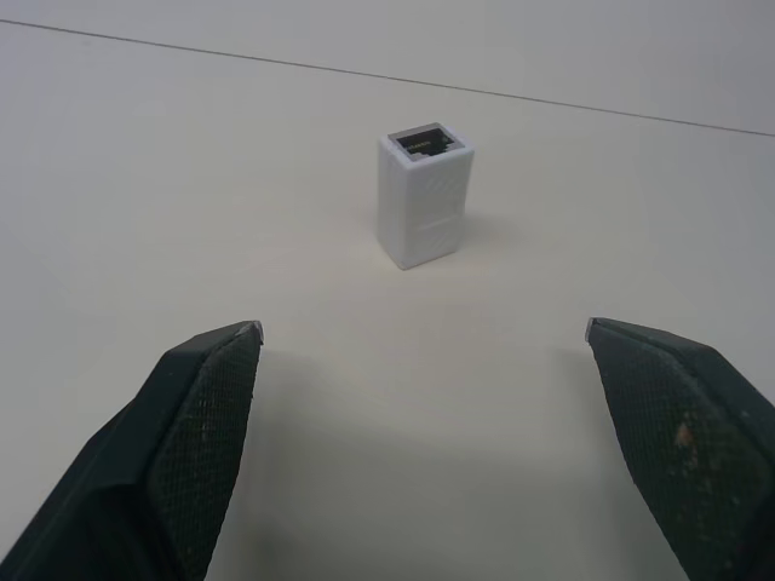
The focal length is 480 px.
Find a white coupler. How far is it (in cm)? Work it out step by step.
Position in the image: (422, 199)
Edges: (422, 263), (427, 124)
Size in pixels = √((427 − 422)² + (263 − 124)²) = 139 px
Physical size ≈ 3.6 cm
Distance from the camera = focal length × physical size ÷ size in pixels = 480 × 3.6 ÷ 139 = 12.4 cm
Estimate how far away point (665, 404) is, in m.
0.072
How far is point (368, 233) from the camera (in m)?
0.137
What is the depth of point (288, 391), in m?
0.104
